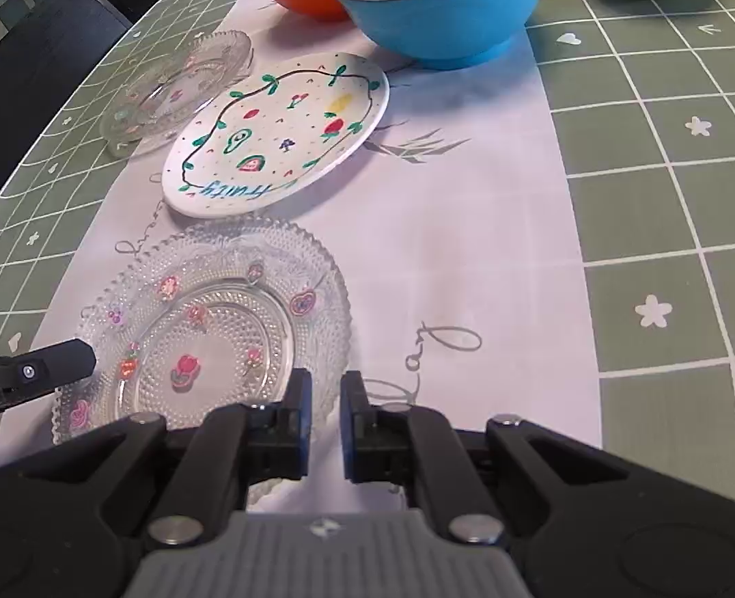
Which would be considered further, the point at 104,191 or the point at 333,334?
the point at 104,191

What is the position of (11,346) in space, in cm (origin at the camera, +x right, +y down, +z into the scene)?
(-22.9, 3.6, 27.4)

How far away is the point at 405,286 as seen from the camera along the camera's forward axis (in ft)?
0.668

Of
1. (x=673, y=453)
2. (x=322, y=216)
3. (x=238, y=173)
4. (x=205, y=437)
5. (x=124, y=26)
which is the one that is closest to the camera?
(x=205, y=437)

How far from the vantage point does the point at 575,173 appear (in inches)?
8.21

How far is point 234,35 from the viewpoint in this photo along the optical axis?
0.396 m

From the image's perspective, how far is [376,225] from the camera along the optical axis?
22.8 cm

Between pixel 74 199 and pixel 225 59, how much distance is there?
0.174 metres

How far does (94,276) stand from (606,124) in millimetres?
299

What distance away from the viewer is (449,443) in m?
0.084

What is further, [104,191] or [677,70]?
[104,191]

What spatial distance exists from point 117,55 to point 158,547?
0.680m

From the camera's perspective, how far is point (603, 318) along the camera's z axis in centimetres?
16.8

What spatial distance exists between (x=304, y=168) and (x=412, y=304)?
0.347 feet

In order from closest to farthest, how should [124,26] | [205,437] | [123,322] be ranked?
[205,437]
[123,322]
[124,26]

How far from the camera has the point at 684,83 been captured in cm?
21.6

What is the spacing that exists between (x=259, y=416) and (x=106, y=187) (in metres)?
0.317

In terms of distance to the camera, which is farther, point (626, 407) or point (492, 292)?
point (492, 292)

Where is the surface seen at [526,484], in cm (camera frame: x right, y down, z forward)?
(2.4, 2.8, 7.0)

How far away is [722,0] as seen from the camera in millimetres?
245

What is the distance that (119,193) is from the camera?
0.329 meters

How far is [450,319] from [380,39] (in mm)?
174

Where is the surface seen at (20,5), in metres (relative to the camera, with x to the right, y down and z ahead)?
(-1.251, -1.052, 1.314)
